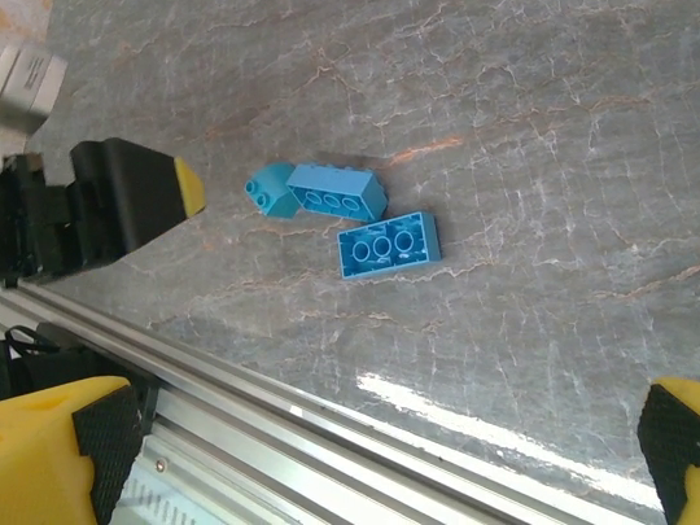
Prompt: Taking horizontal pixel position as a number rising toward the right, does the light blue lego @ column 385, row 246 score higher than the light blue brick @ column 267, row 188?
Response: Yes

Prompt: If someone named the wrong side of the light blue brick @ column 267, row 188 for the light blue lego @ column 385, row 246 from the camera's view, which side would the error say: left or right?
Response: Left

